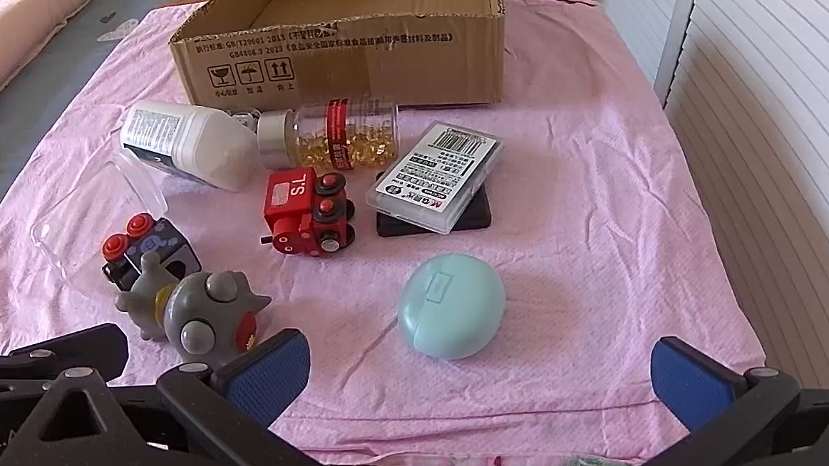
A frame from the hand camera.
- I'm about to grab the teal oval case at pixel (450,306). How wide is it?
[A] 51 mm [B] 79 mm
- [A]
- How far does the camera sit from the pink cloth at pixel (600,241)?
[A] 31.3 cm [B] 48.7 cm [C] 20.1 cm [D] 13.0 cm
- [A]
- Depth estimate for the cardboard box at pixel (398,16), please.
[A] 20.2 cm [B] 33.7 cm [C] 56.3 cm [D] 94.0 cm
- [B]
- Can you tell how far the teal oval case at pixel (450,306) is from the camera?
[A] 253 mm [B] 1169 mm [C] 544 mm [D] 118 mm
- [A]
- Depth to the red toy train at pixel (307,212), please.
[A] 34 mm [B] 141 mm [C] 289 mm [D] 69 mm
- [C]
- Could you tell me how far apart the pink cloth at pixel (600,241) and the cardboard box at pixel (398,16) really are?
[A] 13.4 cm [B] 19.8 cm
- [B]
